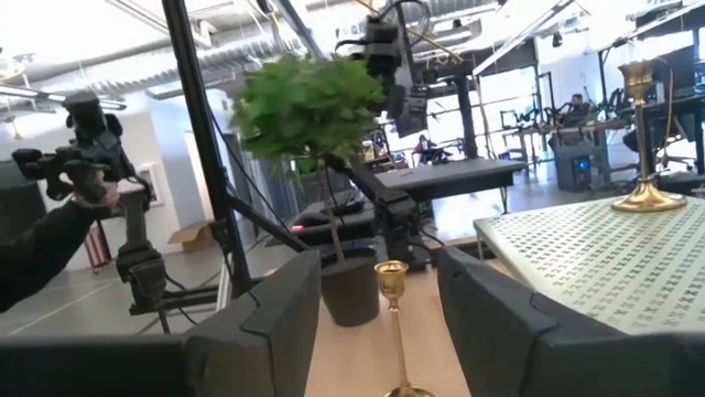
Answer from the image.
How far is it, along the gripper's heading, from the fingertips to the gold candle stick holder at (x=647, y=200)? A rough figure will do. 11 inches
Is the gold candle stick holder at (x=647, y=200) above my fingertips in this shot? Yes
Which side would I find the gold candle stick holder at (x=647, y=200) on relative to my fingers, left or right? Right
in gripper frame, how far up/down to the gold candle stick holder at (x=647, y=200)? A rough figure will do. 3 inches down
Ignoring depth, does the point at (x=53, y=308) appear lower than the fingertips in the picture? Yes
